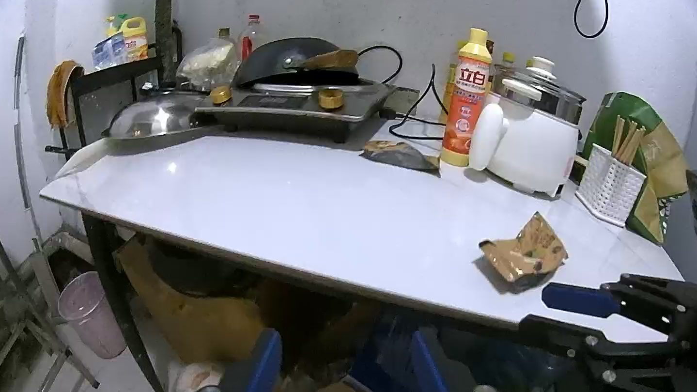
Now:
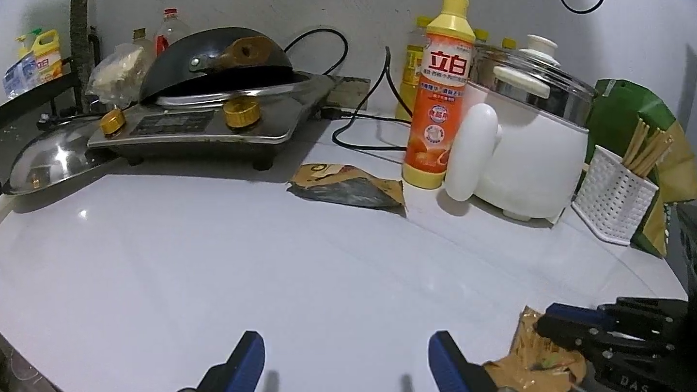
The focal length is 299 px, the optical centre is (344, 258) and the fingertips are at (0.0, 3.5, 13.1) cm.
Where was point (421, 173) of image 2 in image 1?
[453, 153]
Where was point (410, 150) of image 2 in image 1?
[446, 137]
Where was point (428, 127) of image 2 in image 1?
[458, 120]
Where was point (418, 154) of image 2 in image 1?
[451, 140]
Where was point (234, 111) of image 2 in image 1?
[326, 97]
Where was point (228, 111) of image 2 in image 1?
[322, 96]
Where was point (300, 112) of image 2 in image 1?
[370, 105]
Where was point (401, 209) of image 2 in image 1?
[437, 174]
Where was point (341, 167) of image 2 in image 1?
[397, 142]
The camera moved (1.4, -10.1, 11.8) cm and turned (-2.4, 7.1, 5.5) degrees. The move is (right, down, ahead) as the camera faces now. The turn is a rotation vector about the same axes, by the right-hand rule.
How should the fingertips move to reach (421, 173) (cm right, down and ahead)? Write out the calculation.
Same point in image 1: (453, 153)
Lens distortion: too large to triangulate
Depth by eye: about 33.1 cm
Right of the camera: about 8.9 cm
Down from the camera: about -10.0 cm
From the fingertips = (right, down, depth) - fingertips = (8.9, -10.0, 33.1) - (0.0, 3.5, 13.1) = (8.9, -13.5, 20.0) cm
Would closing now pinch that exact spot? no
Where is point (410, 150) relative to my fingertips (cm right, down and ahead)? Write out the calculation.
Same point in image 1: (446, 137)
Lens distortion: too large to triangulate
Depth by eye: about 32.6 cm
Right of the camera: about 7.7 cm
Down from the camera: about -12.6 cm
From the fingertips = (right, down, depth) - fingertips = (7.7, -12.6, 32.6) - (0.0, 3.5, 13.1) = (7.7, -16.1, 19.5) cm
Would closing now pinch that exact spot? no
